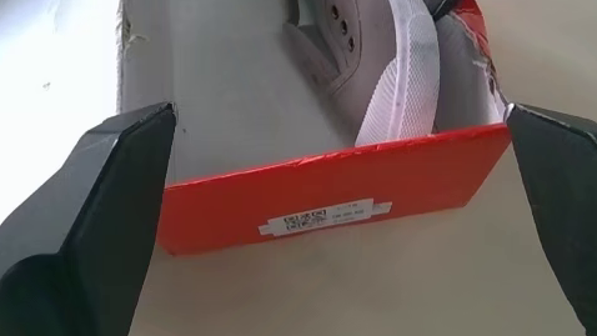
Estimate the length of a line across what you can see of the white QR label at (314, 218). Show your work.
True size ≈ 5.7 cm
Edges: (259, 230), (390, 204)
Apparent size = √((390 − 259)² + (230 − 204)²) = 134 px
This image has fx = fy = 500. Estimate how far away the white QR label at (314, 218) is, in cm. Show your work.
Depth = focal length × true size / apparent size = 500 × 5.7 / 134 = 21.3 cm
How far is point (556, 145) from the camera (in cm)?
8.3
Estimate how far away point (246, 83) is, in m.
0.270
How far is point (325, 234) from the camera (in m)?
0.229
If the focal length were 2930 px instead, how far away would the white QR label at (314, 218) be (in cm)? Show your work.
Depth = focal length × true size / apparent size = 2930 × 5.7 / 134 = 124.6 cm
